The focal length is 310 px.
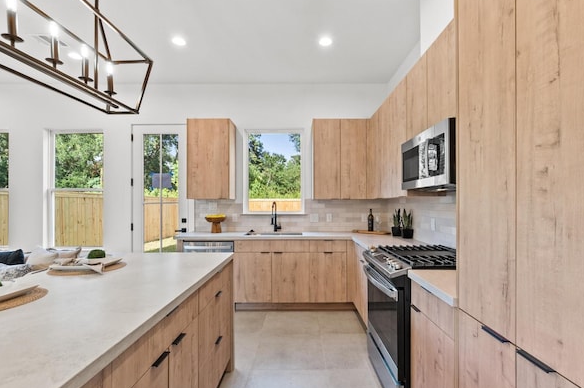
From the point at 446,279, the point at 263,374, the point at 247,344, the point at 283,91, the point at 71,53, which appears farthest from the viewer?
the point at 283,91

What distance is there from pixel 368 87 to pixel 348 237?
85.2 inches

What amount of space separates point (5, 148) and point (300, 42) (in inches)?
173

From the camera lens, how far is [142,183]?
14.3 ft

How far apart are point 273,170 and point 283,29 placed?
1.89m

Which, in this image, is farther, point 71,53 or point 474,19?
point 71,53

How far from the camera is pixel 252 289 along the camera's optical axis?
3.64 m

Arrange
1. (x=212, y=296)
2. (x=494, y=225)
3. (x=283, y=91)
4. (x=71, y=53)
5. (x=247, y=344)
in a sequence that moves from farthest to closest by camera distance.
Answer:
(x=283, y=91), (x=71, y=53), (x=247, y=344), (x=212, y=296), (x=494, y=225)

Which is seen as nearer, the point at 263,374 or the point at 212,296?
the point at 212,296

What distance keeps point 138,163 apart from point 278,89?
2.22 m

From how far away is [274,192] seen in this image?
14.3 ft

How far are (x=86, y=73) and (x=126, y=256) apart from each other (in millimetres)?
1256

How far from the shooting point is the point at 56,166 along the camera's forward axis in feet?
14.7

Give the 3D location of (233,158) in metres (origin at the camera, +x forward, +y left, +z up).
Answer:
(4.17, 0.79, 0.48)

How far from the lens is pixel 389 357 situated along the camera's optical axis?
191cm

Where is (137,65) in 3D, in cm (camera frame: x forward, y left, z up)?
(382, 189, 157)

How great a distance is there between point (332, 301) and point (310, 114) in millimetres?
2501

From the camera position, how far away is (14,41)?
128cm

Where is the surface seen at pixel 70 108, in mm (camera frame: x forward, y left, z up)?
(4389, 3091, 1193)

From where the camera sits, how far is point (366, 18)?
2793 mm

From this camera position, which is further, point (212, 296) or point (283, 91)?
point (283, 91)

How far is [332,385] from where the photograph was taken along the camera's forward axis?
2.17 metres

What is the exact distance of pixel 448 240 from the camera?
8.23 feet
